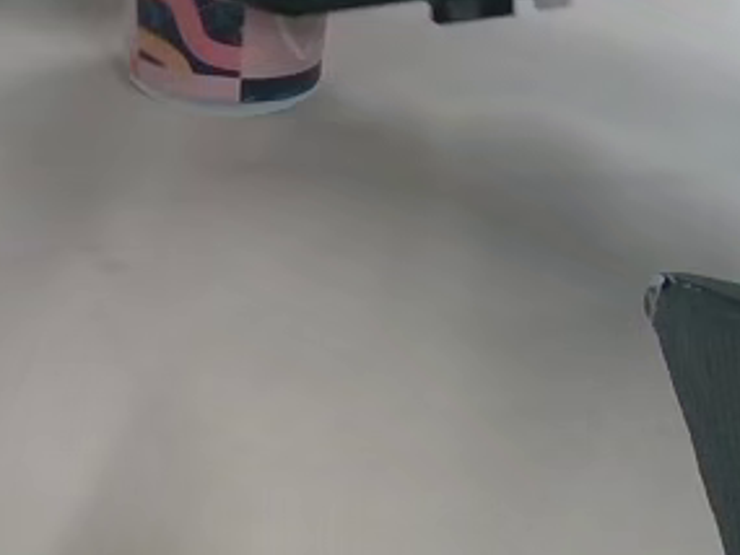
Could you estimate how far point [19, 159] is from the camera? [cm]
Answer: Around 31.8cm.
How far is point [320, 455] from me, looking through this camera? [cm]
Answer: Roughly 23.2cm from the viewpoint.
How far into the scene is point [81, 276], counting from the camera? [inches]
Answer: Somewhere near 10.8in.
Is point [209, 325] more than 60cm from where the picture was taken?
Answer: No.
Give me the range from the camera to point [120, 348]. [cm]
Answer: The camera is 25.1cm from point [120, 348].
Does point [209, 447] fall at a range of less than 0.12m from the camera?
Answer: No.
